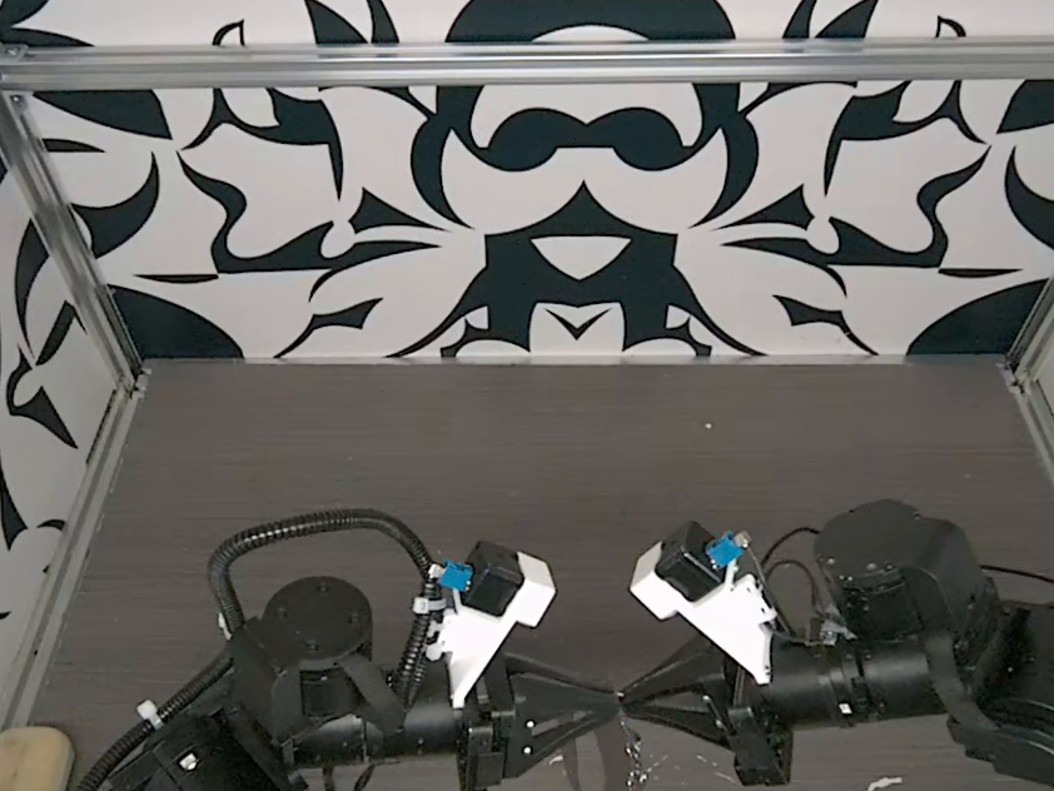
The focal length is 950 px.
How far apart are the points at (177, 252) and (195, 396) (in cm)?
18.4
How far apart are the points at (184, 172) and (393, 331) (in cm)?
31.0
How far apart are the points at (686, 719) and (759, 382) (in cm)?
75.3
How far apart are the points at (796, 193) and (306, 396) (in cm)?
65.6
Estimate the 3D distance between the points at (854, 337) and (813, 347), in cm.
5.5
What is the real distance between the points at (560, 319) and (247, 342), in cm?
41.6
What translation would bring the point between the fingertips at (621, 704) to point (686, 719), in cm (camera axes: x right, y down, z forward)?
3.8, 0.4, -1.9
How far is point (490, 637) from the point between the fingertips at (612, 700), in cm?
11.1
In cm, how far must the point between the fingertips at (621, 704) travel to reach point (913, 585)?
21.3
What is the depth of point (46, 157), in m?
1.03
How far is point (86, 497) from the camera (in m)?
1.16
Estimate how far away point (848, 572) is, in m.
0.46
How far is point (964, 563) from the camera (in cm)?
46.0
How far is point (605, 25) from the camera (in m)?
0.95
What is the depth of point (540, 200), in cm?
110.0
